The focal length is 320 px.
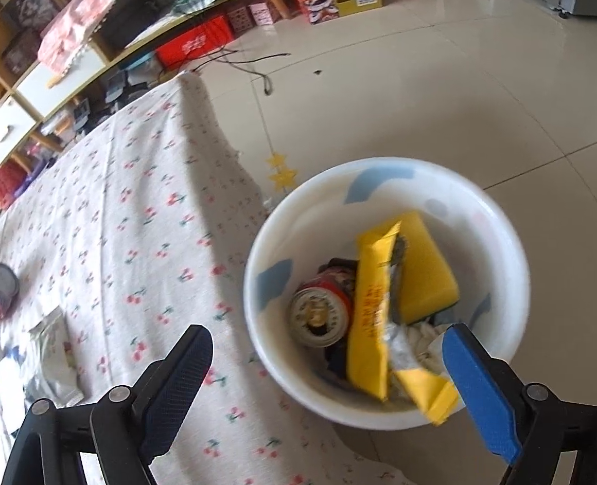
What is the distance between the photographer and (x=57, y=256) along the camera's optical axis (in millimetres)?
281

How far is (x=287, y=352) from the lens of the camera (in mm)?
198

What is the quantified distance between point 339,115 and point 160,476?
2.313 feet

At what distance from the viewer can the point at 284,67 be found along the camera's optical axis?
2.664ft

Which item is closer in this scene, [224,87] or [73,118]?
[224,87]

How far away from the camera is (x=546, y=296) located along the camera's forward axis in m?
0.402

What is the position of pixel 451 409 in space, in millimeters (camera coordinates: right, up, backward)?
(71, -80, -122)

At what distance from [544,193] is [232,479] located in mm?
646

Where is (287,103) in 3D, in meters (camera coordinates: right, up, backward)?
(-0.031, 0.344, -0.734)

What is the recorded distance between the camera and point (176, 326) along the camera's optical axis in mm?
208

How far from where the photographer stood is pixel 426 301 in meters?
0.215

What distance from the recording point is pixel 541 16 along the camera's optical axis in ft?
2.260

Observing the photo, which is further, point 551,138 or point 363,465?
point 551,138

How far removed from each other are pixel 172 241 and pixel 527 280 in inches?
10.15

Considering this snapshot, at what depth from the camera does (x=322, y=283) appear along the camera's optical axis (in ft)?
0.793

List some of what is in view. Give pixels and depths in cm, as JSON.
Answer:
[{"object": "white bin", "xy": [507, 240], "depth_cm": 17.7}]

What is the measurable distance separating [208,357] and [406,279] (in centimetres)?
16.8

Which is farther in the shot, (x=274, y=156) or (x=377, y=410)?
(x=274, y=156)
